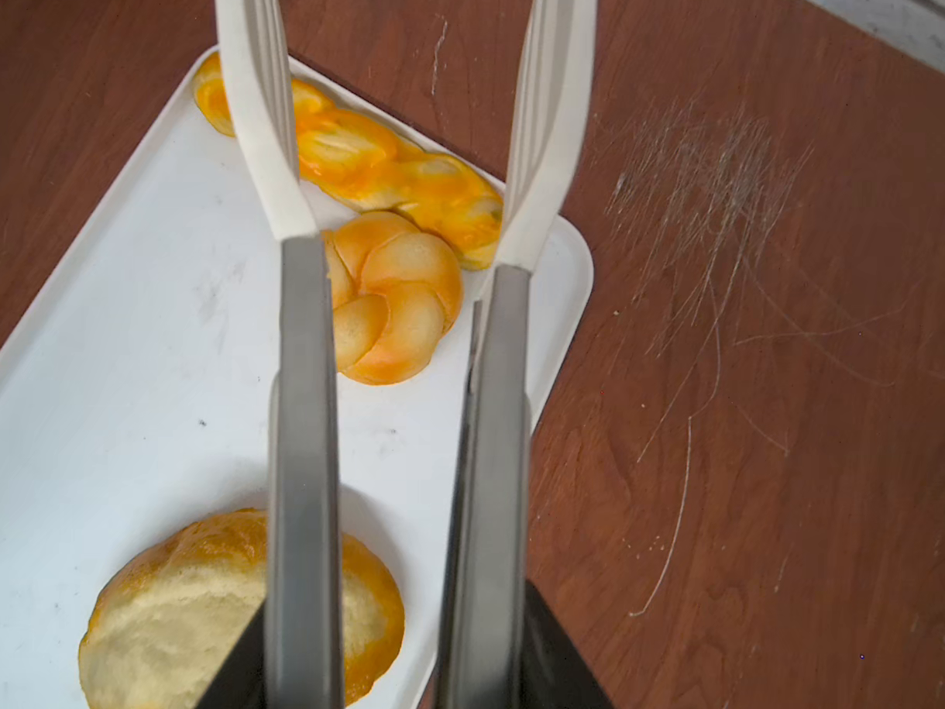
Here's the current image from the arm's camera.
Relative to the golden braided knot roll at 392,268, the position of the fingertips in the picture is lower.
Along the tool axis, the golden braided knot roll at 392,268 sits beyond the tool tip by 19.0 centimetres.
